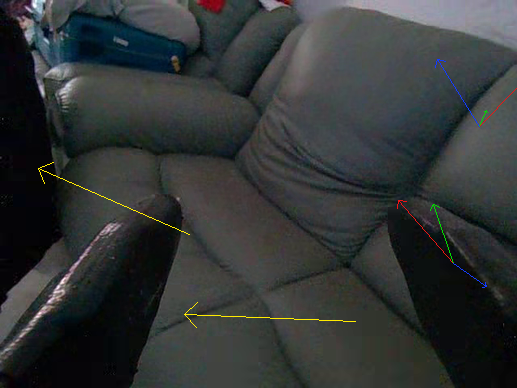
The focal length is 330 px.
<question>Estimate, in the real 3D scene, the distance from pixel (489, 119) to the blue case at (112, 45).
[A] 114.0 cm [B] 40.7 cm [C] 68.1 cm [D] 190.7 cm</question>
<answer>A</answer>
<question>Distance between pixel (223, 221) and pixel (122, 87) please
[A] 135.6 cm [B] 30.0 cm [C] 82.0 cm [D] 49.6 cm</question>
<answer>D</answer>
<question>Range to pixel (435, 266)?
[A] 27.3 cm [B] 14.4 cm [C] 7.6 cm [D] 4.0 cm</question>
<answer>C</answer>
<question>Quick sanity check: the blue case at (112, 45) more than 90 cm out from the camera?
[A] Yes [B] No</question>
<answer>A</answer>
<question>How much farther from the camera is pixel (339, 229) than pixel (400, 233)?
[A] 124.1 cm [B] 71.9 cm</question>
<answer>B</answer>
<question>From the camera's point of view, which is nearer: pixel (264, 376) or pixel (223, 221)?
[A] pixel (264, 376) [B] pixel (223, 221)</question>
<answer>A</answer>
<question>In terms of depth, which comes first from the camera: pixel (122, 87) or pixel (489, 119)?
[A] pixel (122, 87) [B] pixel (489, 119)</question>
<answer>B</answer>
